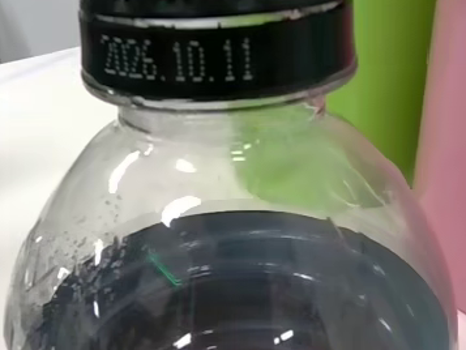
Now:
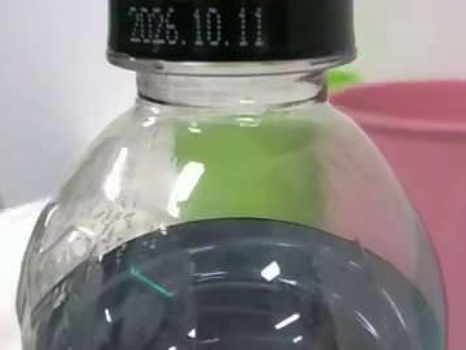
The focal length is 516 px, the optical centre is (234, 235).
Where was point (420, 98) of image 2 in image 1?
out of view
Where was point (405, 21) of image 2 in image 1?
out of view
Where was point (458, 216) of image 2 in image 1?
out of view
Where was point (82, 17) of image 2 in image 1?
out of view
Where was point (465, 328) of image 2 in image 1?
out of view
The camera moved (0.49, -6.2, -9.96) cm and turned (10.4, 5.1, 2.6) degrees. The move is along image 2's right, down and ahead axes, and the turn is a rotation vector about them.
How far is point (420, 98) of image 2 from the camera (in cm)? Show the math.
Match in image 1: out of view, so can't triangulate
Estimated depth ≈ 37.3 cm
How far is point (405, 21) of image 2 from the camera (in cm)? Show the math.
Match in image 1: out of view, so can't triangulate
Estimated depth ≈ 41.3 cm
